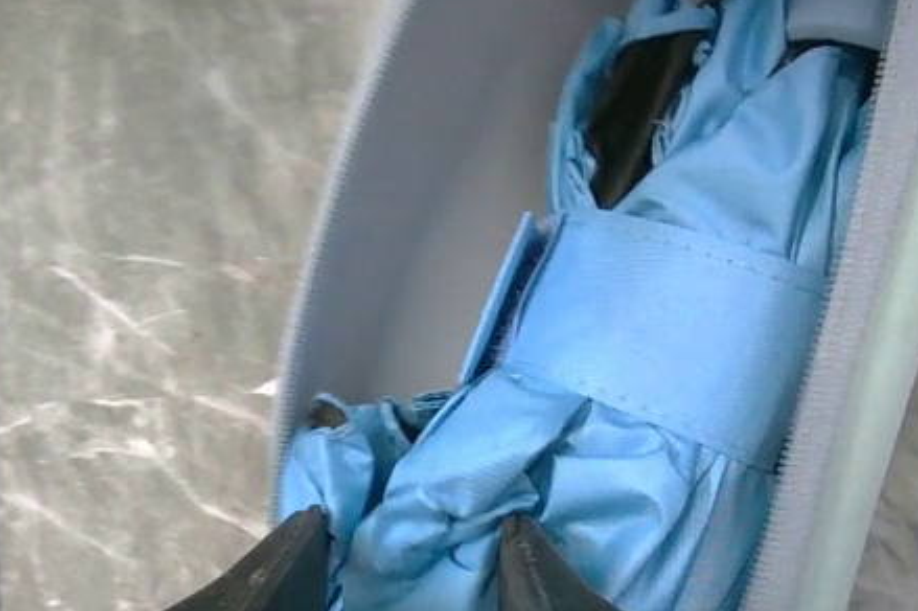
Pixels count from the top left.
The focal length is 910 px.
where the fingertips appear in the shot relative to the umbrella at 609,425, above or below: below
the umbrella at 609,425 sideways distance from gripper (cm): 3 to the right
